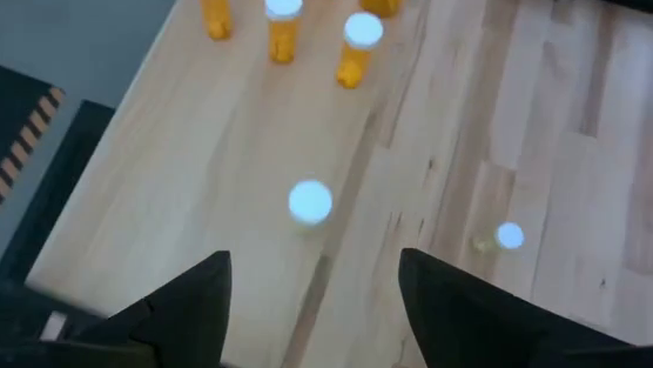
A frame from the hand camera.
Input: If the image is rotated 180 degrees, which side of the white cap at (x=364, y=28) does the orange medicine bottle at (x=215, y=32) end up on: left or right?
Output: right
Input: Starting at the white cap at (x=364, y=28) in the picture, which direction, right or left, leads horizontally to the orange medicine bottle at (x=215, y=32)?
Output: left
